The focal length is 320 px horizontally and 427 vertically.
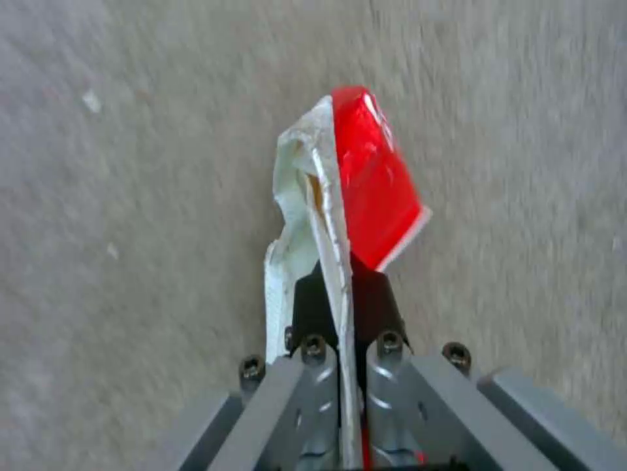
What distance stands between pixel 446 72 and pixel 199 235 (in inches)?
5.78

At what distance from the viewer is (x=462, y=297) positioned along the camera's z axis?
0.536ft

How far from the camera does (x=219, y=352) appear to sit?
0.476 ft

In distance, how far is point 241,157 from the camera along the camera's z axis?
15.7cm

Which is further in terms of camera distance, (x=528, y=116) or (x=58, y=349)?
(x=528, y=116)

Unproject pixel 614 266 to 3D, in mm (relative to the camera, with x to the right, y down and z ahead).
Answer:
(167, 14, 177)

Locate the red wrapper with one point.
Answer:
[375, 177]

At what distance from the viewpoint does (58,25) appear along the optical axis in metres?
0.153

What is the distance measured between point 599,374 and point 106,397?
242mm

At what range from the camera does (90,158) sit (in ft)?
0.484

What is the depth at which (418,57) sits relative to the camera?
0.177m

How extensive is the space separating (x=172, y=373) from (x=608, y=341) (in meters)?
0.222

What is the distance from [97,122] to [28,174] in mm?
33

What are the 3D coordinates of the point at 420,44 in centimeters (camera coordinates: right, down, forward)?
(6.0, -7.8, 17.9)

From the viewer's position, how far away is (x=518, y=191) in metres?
0.175

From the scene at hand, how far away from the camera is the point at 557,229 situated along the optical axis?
0.176 m
